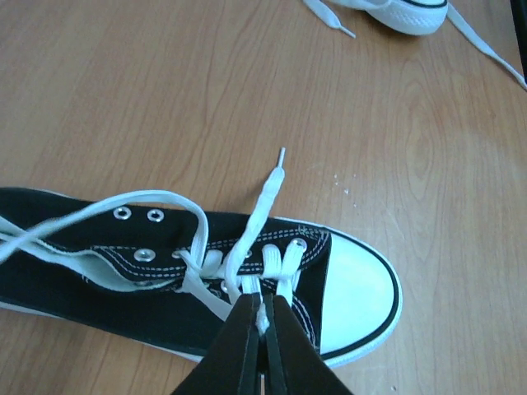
Query: Tell me whether the shoe at [154, 276] or the metal eyelet at [121, 213] is closer to the end effector's fingertips.
Result: The shoe is the nearer one.
